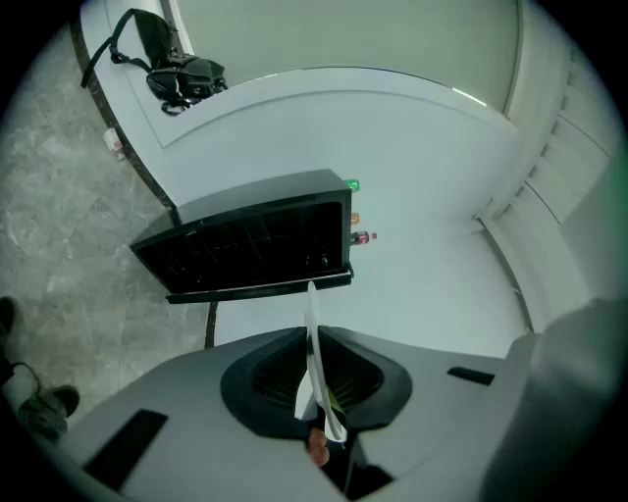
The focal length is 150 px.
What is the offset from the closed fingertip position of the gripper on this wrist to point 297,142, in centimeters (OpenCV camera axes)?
(-8.2, -54.6, 45.6)

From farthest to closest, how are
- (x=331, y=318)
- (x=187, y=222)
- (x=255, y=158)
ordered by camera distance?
1. (x=331, y=318)
2. (x=255, y=158)
3. (x=187, y=222)

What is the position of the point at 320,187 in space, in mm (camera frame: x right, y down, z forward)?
(18, -209, 447)

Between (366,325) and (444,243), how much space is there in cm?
88.3

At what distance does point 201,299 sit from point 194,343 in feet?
1.584

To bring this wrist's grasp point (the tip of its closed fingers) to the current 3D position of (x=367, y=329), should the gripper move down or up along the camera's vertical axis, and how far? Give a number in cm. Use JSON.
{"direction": "down", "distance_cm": 40.1}

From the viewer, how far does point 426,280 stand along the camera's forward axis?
2.852 ft

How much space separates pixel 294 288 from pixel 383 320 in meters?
0.586

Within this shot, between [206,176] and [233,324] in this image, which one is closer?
[206,176]

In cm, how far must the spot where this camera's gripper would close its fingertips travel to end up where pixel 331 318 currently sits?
83.4

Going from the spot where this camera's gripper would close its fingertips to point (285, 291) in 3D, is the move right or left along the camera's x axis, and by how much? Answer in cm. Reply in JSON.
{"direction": "left", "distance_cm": 13.8}

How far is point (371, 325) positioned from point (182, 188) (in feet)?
4.423

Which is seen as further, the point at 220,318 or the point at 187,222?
the point at 220,318

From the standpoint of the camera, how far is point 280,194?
1.488ft

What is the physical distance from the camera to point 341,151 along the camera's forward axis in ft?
1.993

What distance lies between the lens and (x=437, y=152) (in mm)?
589

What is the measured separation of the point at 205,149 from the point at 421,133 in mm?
1050

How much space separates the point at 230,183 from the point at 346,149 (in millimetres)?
602

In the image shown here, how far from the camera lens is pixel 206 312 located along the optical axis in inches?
38.85

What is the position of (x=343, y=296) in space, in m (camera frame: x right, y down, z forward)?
(0.187, 0.275, 0.915)

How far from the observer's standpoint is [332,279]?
0.633 meters

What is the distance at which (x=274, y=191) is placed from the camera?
0.489 m

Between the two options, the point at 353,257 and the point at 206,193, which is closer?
the point at 206,193

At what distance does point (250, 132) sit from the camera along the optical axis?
507 millimetres

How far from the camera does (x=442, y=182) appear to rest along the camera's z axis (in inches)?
28.55

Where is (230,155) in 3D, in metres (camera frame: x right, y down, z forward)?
(-0.394, -0.459, 0.563)

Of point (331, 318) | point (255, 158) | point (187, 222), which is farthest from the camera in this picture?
point (331, 318)
